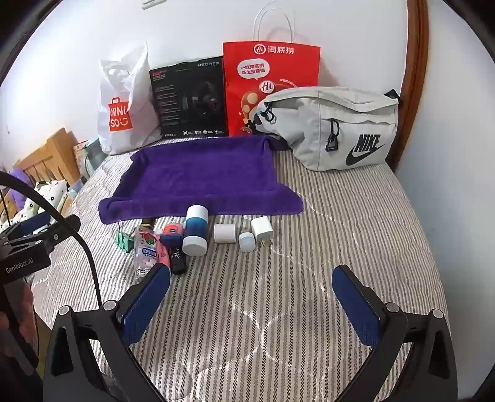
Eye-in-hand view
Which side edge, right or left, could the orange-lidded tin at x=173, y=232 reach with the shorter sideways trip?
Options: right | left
left
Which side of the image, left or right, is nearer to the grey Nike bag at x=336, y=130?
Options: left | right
right
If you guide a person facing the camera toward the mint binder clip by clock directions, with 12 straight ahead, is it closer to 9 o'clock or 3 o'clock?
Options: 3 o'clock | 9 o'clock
3 o'clock
